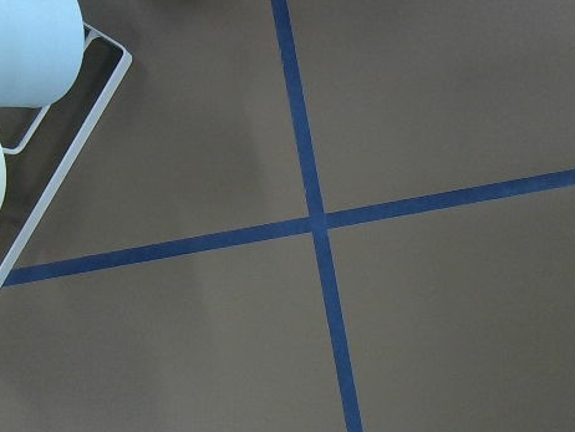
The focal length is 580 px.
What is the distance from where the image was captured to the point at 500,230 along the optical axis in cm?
36.8

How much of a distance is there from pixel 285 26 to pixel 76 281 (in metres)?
0.21

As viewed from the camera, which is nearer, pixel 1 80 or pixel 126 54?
pixel 1 80

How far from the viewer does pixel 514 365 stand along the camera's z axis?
36.5 centimetres

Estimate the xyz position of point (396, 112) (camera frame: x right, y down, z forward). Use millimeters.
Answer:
(69, -65, 371)

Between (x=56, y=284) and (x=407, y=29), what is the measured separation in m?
0.28

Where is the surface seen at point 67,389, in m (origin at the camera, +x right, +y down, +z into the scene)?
(-0.143, 0.113, 0.370)

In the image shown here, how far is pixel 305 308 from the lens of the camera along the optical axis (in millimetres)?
369

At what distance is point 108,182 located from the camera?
1.225ft

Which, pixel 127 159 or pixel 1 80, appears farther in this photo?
pixel 127 159

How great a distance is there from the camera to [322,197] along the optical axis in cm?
37.1

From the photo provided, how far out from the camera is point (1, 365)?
0.37 meters

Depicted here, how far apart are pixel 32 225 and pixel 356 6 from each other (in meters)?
0.25

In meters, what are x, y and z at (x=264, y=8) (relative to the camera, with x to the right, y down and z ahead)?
(-0.015, -0.132, 0.375)

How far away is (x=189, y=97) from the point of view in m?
0.37

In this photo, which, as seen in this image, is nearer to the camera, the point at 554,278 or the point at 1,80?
the point at 1,80

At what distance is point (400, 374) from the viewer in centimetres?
36.6

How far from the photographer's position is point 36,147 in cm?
37.2

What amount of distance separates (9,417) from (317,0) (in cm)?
33.5

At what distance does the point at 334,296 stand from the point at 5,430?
23.2cm

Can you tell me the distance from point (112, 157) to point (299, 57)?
13.5 cm
